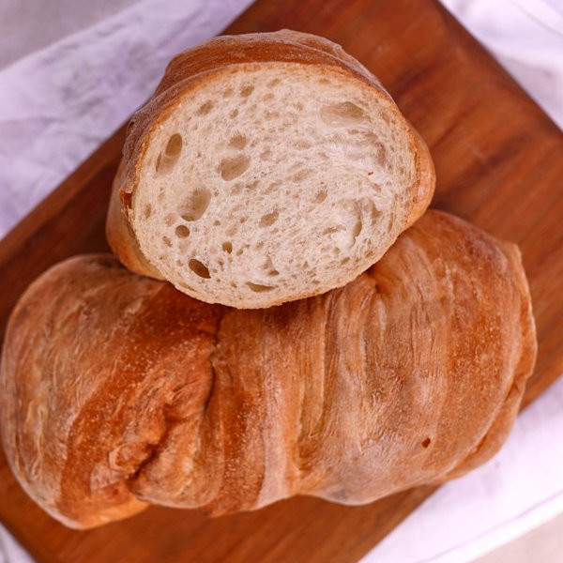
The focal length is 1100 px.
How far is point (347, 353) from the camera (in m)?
0.40
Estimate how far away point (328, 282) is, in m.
0.39
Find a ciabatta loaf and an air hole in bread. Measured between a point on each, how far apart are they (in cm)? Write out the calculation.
Ciabatta loaf: at (265, 172), depth: about 36.8 cm
Air hole in bread: at (342, 114), depth: about 36.8 cm
Gap in the image plane: about 3.3 cm
Depth gap = 36.8 - 36.8 = 0.0 cm
Straight-line distance = sqrt(gap in the image plane^2 + depth gap^2) = sqrt(3.3^2 + 0.0^2) = 3.3 cm
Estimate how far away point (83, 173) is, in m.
0.47
